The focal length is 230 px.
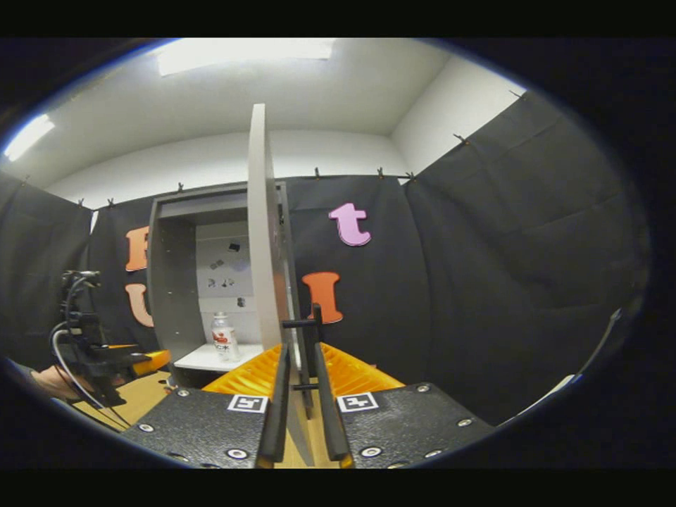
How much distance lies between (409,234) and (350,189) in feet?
1.41

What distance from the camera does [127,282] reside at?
0.82 meters

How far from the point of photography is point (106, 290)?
731 millimetres

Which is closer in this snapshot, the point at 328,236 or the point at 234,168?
the point at 328,236

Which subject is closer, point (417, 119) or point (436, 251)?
point (436, 251)

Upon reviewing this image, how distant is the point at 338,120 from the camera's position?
5.510ft

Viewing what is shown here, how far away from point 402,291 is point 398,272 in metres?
0.12

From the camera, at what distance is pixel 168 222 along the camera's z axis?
1.891 feet

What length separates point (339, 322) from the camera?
100.5 centimetres

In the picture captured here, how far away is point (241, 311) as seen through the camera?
84.4 centimetres

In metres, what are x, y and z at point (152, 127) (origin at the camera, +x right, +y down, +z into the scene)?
(-1.420, -1.213, 1.055)

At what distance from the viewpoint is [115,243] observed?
83.8cm

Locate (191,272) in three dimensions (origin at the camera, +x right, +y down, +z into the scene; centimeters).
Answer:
(-57.7, 8.7, 75.4)

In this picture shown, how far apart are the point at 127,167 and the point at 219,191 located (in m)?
1.52

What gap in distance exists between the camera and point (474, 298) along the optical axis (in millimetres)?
899

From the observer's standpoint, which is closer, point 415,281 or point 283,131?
point 415,281

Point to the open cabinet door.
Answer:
[267,282]

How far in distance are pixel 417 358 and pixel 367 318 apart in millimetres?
417
